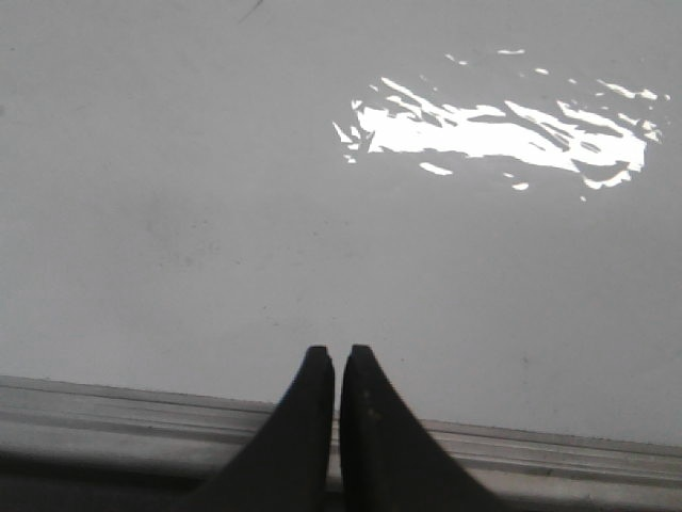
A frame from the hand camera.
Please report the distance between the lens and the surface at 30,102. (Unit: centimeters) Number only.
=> 16.1
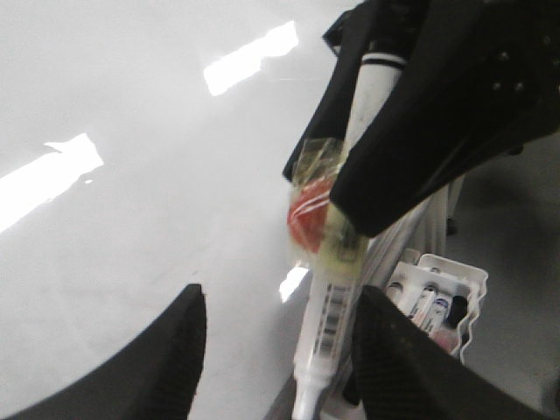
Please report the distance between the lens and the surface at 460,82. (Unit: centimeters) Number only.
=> 11.3
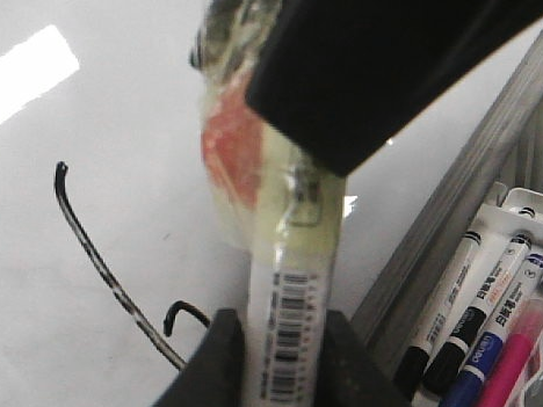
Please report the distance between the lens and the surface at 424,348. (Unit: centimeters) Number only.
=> 38.9
